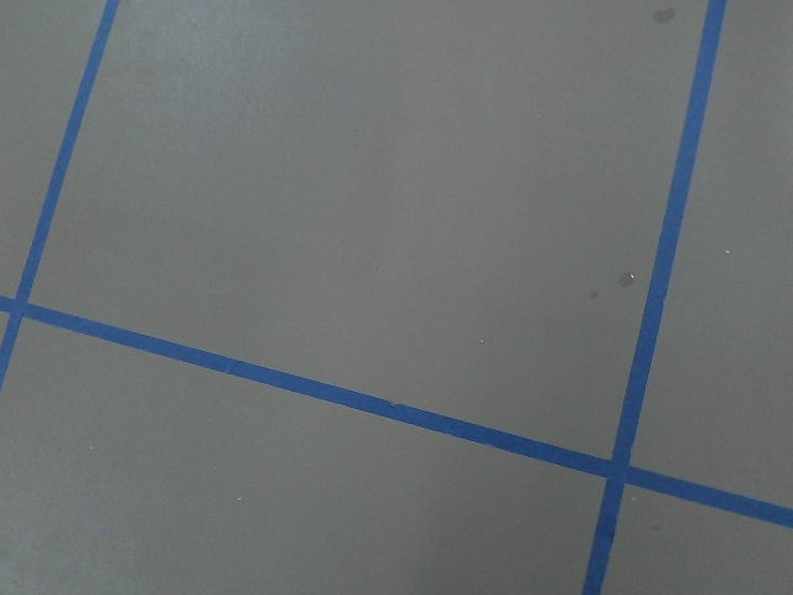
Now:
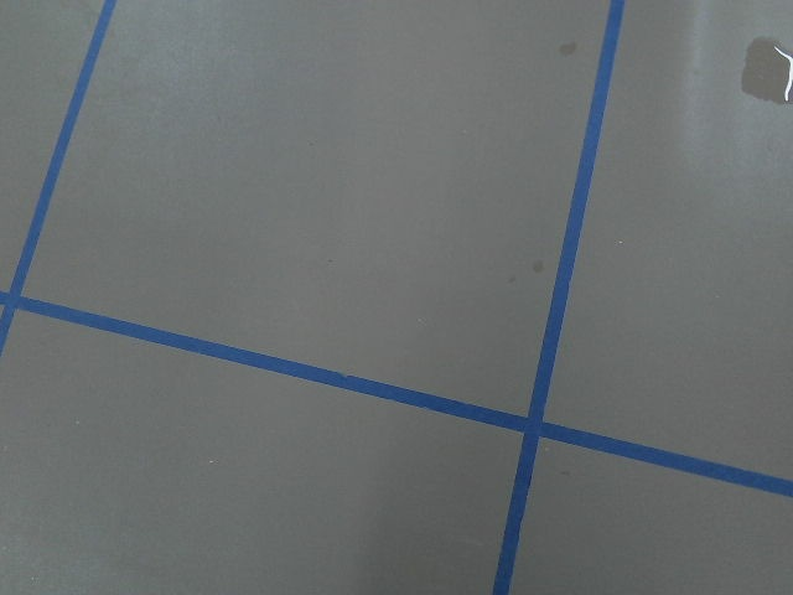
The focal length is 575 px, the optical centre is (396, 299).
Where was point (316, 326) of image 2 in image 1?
[360, 345]
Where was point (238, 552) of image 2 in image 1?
out of view
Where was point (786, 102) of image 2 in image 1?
out of view
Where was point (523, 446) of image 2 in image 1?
[605, 495]
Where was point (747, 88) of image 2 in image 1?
out of view
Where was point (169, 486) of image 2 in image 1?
[192, 524]
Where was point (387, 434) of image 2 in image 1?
[442, 474]
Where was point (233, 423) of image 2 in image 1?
[265, 454]
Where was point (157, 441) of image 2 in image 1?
[179, 473]
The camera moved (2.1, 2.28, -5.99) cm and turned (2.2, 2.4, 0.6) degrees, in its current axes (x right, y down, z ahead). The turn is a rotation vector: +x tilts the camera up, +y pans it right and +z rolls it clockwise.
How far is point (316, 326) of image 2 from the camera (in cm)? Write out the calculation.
In image 1: (360, 345)
Lens distortion: small
Corrected for the turn = (360, 345) rotated by (-2.2, -2.4, -0.6) degrees = (336, 368)
Parallax in y = 368 - 326 = 42 px
Pixels from centre = 368 - 299 = 69 px
Depth = (focal length * move down - pixels from centre * move ahead) / parallax = (575 * 2.28 - 69 * (-5.99)) / 42 = (1311 - (-413.31)) / 42 = 1724.31 / 42 = 41.1 cm
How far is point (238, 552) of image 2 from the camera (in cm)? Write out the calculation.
In image 1: out of view, so can't triangulate
Estimated depth ≈ 39.5 cm
